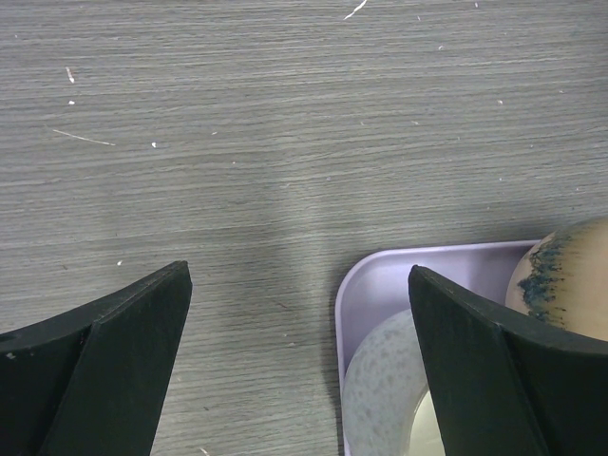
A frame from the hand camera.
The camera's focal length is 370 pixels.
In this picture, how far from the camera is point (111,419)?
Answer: 88mm.
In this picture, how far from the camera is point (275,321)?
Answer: 217mm.
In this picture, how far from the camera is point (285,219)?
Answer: 224mm.
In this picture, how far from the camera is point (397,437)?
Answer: 130mm.
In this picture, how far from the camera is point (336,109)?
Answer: 234mm.
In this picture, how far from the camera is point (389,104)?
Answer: 238mm.
